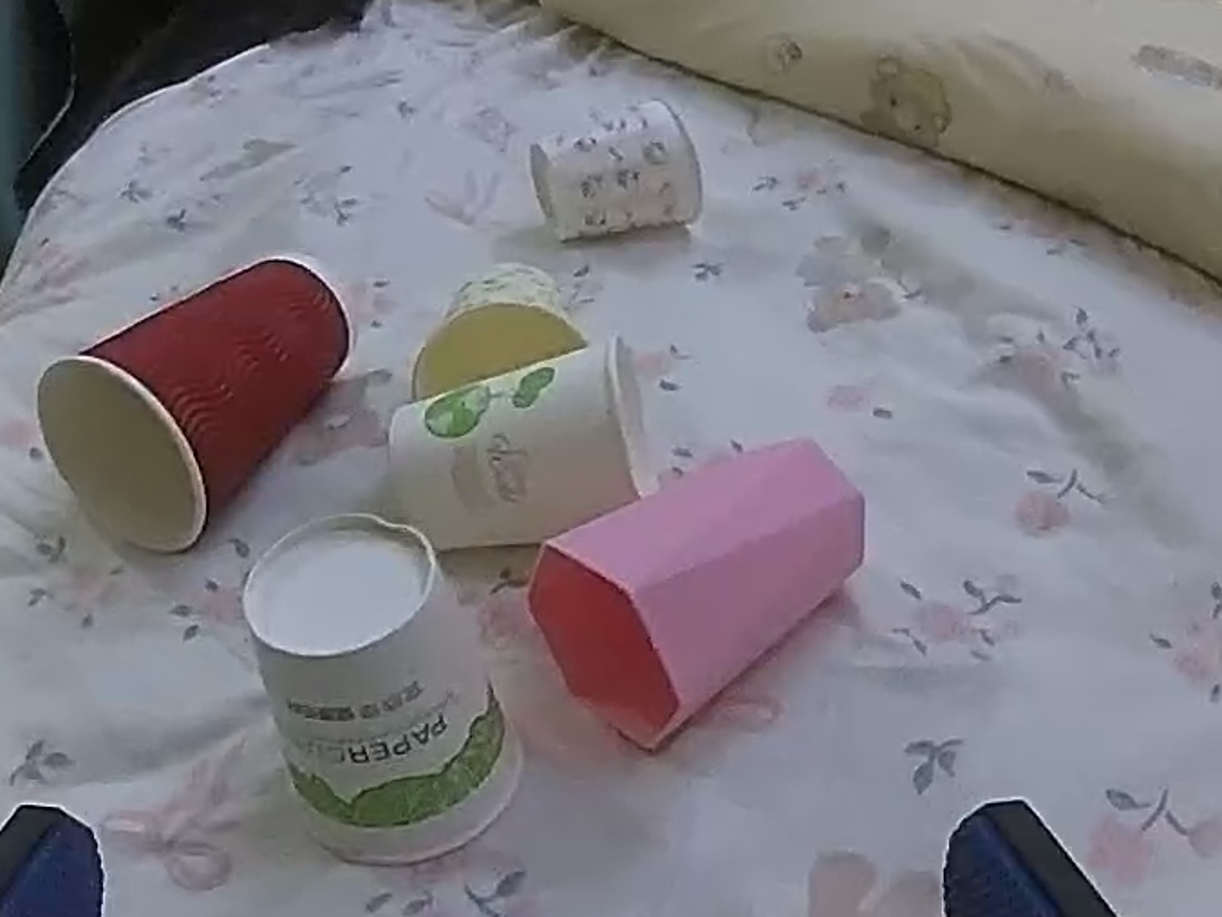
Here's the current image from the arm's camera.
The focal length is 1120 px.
Operator: If the red cup at [197, 402] and the yellow-lined cup at [508, 321] swapped places, on which side of the red cup at [197, 402] would the yellow-lined cup at [508, 321] then be in the image, right or left?
Robot: left
Operator: Compared with the red cup at [197, 402], which side edge of the frame is the yellow-lined cup at [508, 321] farther from, right or left?
Robot: left
Operator: From the camera's viewpoint, should the pink cup at [704, 583] be moved right or left to close the sideways gap to the green leaf?
Robot: left
Operator: If the image is read out row by row starting from the top, is the green leaf reached before the small patterned cup at [617, 170]?
Robot: no
